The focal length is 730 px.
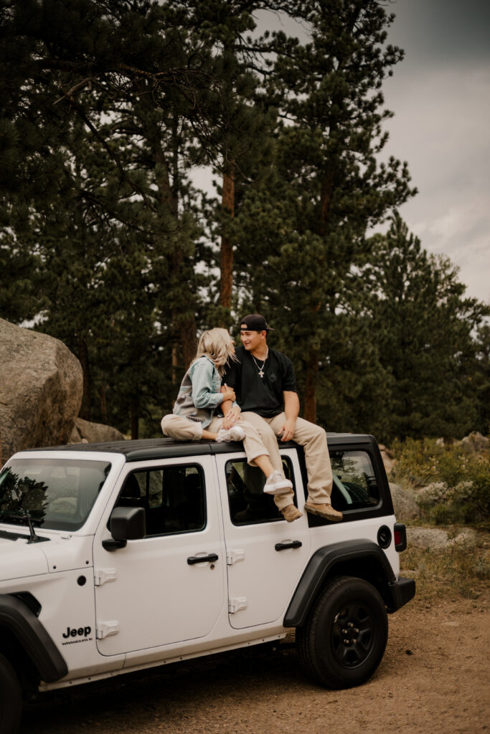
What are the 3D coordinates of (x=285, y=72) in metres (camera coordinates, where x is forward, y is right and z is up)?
(21.14, 1.18, 8.51)

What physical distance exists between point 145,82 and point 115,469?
7004mm

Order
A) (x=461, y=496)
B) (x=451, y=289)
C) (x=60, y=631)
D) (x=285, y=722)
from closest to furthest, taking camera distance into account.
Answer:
(x=60, y=631)
(x=285, y=722)
(x=461, y=496)
(x=451, y=289)

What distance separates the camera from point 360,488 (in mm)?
6051

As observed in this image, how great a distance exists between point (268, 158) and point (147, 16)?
2.49 metres

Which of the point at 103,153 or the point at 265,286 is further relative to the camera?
the point at 265,286

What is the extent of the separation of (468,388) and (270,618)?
35678 mm

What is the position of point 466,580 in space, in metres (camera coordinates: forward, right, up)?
(9.23, 2.80, -2.69)

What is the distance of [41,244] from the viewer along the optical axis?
19.5 m

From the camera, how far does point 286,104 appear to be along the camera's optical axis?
21766mm

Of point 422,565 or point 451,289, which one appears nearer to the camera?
point 422,565

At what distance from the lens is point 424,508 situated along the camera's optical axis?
1416cm

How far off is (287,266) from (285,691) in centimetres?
1692

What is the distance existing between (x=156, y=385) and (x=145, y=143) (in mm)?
14656

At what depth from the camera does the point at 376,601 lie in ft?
19.0

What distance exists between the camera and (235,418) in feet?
18.0

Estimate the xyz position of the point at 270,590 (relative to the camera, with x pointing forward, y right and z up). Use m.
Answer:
(5.23, 0.18, -1.60)

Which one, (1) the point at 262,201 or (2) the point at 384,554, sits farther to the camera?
(1) the point at 262,201

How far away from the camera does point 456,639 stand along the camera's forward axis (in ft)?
23.3

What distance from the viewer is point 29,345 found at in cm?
1188

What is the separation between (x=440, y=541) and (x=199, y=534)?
23.1 feet

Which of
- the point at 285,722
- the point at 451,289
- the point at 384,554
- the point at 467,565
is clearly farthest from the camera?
the point at 451,289

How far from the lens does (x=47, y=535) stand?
457cm
